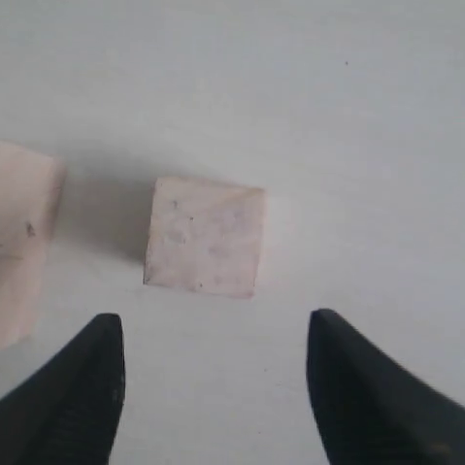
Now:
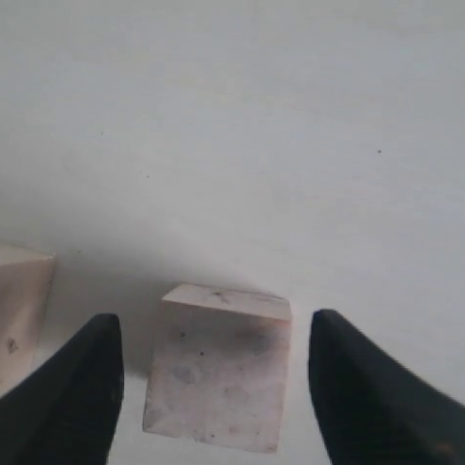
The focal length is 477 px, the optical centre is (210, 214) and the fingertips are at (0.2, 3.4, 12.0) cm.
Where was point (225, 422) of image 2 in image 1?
[211, 274]
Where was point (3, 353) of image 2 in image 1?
[23, 233]
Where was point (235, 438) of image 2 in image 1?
[219, 287]
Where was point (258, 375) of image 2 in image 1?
[238, 234]
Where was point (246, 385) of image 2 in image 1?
[228, 243]
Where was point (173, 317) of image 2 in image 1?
[166, 190]
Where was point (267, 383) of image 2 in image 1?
[245, 241]
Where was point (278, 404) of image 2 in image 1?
[254, 257]
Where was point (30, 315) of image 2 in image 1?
[44, 210]
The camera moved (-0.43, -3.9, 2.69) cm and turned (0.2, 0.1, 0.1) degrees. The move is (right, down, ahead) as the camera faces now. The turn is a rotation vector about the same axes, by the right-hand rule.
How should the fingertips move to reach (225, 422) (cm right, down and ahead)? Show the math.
Same point in image 1: (211, 274)
Lens distortion: small
Without the rotation = (211, 274) rotated by (-0.2, -0.1, -0.1) degrees = (210, 276)
Disparity in y = 276 - 422 = -146 px
Pixels from centre = 276 - 214 = 62 px
Depth = (focal length * move down - pixels from centre * move ahead) / disparity = (477 * (-3.9) - 62 * 2.69) / (-146) = (-1860.3 - 166.78) / (-146) = -2027.08 / (-146) = 13.9 cm
Right of the camera = (x - centre x) * depth / focal length = (225 - 210) * 13.9 / 477 = 0.4 cm
Down from the camera = (y - centre y) * depth / focal length = (422 - 214) * 13.9 / 477 = 6.1 cm
Offset = (right, down, depth) - fingertips = (0.4, 6.1, 13.9) - (0.2, 3.4, 12.0) = (0.2, 2.7, 1.9) cm
Between the fingers? no
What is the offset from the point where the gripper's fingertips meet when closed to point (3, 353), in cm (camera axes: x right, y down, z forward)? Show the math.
Same point in image 1: (23, 233)
Lens distortion: small
Without the rotation = (23, 233) rotated by (-0.2, -0.1, -0.1) degrees = (22, 235)
Disparity in y = 235 - 353 = -118 px
Pixels from centre = 235 - 214 = 21 px
Depth = (focal length * move down - pixels from centre * move ahead) / disparity = (477 * (-3.9) - 21 * 2.69) / (-118) = (-1860.3 - 56.49) / (-118) = -1916.79 / (-118) = 16.2 cm
Right of the camera = (x - centre x) * depth / focal length = (3 - 210) * 16.2 / 477 = -7.0 cm
Down from the camera = (y - centre y) * depth / focal length = (353 - 214) * 16.2 / 477 = 4.7 cm
Offset = (right, down, depth) - fingertips = (-7.0, 4.7, 16.2) - (0.2, 3.4, 12.0) = (-7.2, 1.3, 4.2) cm
Between the fingers? no
